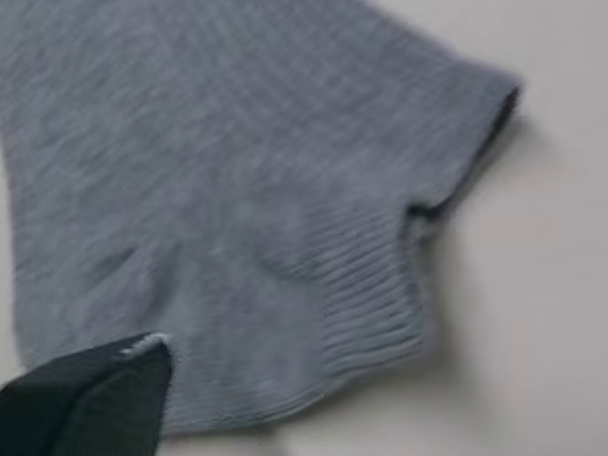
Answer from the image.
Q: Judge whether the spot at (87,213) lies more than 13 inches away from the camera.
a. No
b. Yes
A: a
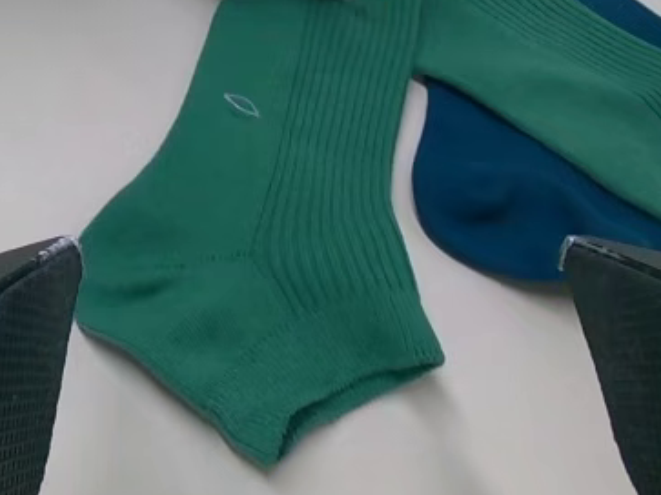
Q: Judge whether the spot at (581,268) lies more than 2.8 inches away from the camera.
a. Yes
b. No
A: a
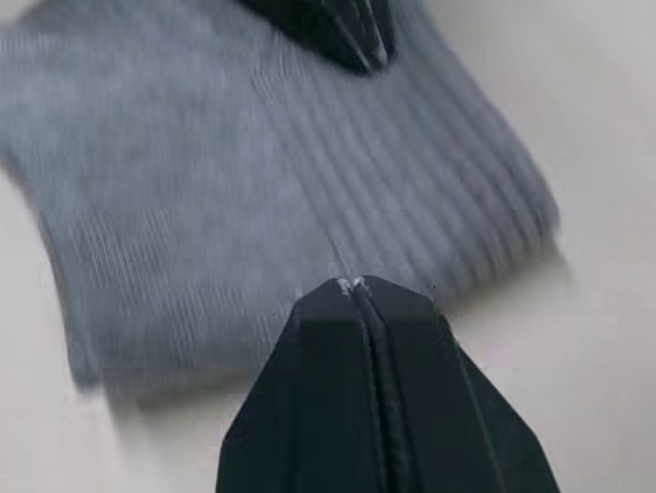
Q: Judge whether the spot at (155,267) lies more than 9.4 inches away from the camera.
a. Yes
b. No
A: b
